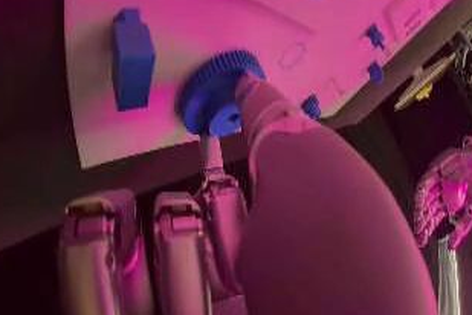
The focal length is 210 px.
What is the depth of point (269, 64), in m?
0.15
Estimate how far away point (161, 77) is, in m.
0.10
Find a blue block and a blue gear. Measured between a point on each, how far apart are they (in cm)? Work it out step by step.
Blue block: at (133, 51), depth ~ 5.3 cm
Blue gear: at (206, 103), depth ~ 12.0 cm
Offset in the image plane ~ 0.7 cm
Depth offset = 12.0 - 5.3 = 6.7 cm
Total distance = sqrt(offset in the image plane**2 + depth offset**2) = sqrt(0.7**2 + 6.7**2) = 6.7 cm
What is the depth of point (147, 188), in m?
0.21
